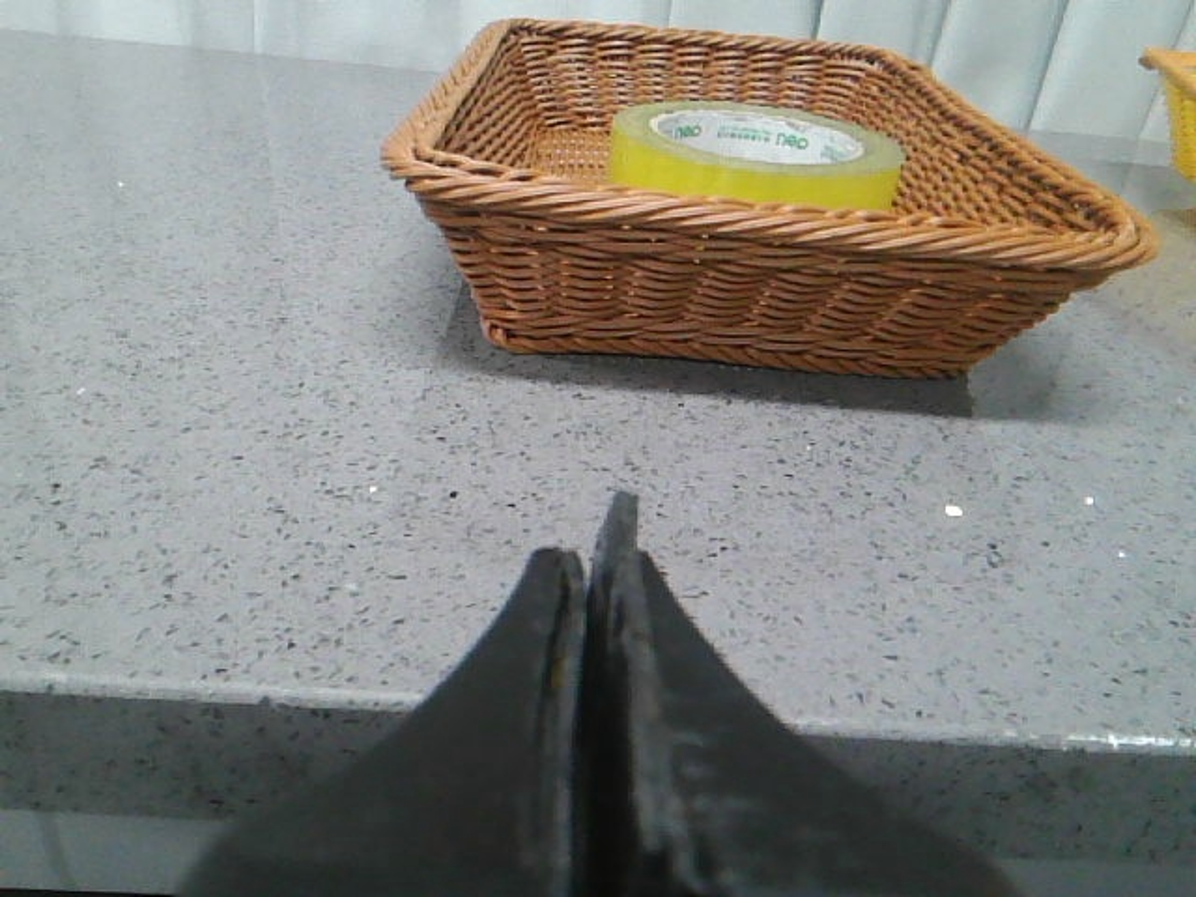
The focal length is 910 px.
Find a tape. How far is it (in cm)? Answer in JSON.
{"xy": [662, 157], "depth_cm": 31.5}
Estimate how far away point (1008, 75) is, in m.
0.738
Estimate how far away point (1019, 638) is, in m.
0.214
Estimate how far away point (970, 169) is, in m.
0.393
